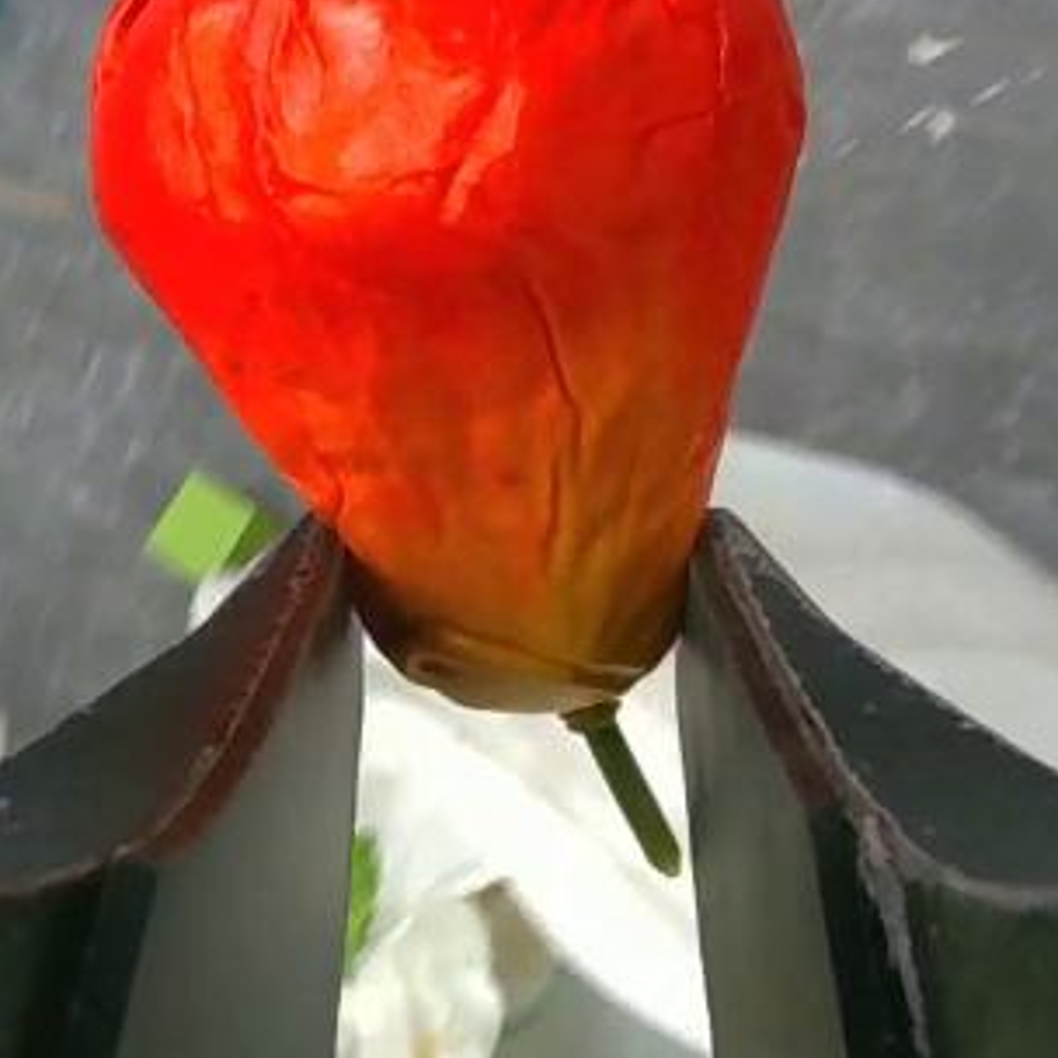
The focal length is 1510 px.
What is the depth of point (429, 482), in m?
0.120
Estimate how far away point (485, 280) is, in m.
0.107
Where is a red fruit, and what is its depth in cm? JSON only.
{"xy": [464, 224], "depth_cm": 10.4}
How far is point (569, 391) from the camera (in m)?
0.115
